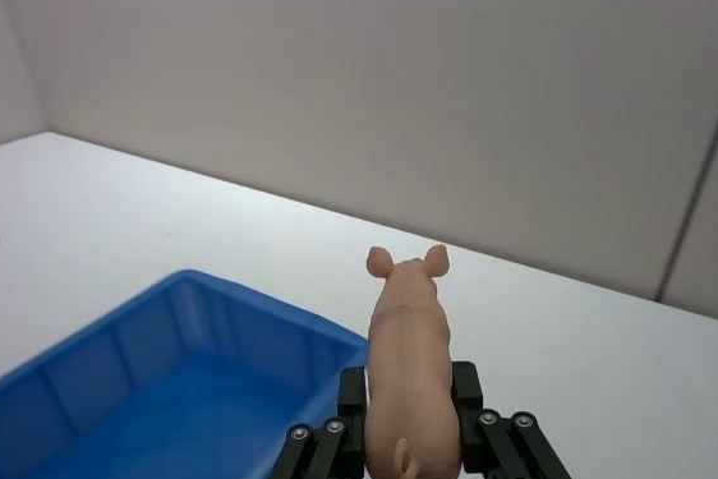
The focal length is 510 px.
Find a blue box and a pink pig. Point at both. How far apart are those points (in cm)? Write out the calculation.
Blue box: pixel (136, 437), depth ≈ 33.8 cm
Pink pig: pixel (412, 425), depth ≈ 14.1 cm
Gap in the image plane ≈ 19.5 cm
Depth gap = 33.8 - 14.1 = 19.7 cm
Total distance = sqrt(gap in the image plane^2 + depth gap^2) = sqrt(19.5^2 + 19.7^2) = 27.7 cm
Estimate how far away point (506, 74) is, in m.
0.45
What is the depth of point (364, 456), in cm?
14.1
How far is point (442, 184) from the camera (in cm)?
53.6
